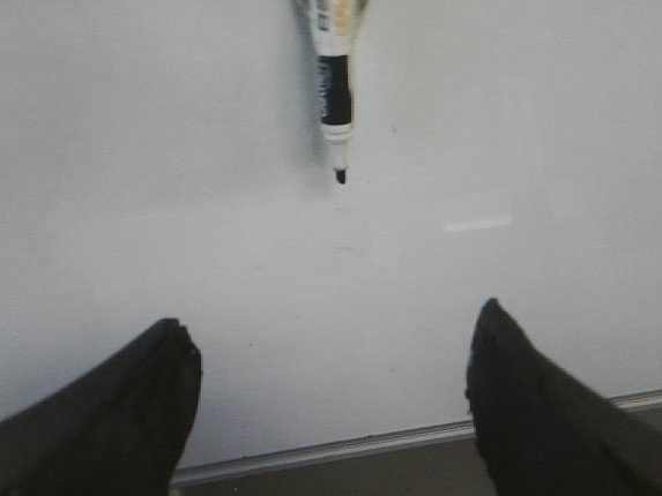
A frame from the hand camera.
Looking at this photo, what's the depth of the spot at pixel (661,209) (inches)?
around 12.1 in
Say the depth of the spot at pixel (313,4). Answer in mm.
around 211 mm
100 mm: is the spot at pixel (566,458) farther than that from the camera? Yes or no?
no
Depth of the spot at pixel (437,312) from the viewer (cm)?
around 33.5 cm
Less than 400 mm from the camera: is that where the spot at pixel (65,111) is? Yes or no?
yes
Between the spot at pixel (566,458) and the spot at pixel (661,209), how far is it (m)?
around 0.277 m
